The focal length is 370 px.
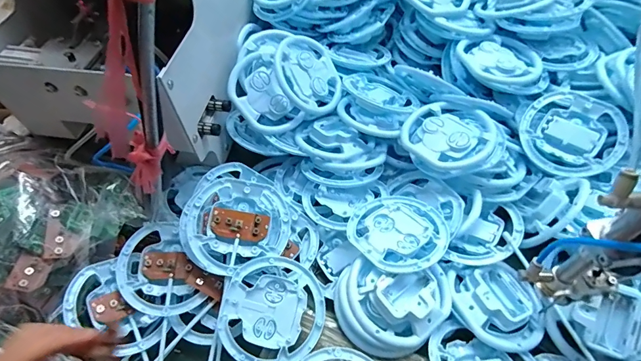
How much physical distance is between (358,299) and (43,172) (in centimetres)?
36.7

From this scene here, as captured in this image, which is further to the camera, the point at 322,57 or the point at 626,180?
the point at 322,57

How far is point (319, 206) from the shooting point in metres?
0.46

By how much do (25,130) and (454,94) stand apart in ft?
1.75

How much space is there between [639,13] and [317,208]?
48.9 cm

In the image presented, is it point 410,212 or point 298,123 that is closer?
point 410,212

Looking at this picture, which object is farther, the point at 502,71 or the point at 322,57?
the point at 322,57

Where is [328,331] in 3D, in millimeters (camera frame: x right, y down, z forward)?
(8, 153, 374)

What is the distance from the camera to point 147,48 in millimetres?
212

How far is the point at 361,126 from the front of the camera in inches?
18.32

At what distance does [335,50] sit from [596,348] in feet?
1.54

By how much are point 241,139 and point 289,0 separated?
0.666 feet

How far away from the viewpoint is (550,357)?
36.1 centimetres

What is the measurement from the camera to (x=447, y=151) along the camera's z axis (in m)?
0.42

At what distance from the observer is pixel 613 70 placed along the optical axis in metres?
0.44

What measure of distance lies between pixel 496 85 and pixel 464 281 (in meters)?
0.24

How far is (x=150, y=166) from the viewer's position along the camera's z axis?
10.53 inches

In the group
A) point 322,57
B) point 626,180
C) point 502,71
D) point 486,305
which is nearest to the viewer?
point 626,180

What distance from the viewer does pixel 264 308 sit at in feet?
1.22

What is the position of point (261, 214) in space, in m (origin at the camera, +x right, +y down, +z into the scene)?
(-0.065, 0.038, 0.406)

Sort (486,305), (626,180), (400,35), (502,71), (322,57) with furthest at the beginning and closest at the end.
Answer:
(400,35), (322,57), (502,71), (486,305), (626,180)

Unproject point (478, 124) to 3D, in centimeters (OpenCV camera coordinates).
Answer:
(18.9, -6.7, 44.0)

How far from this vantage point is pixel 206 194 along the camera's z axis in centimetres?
39.4
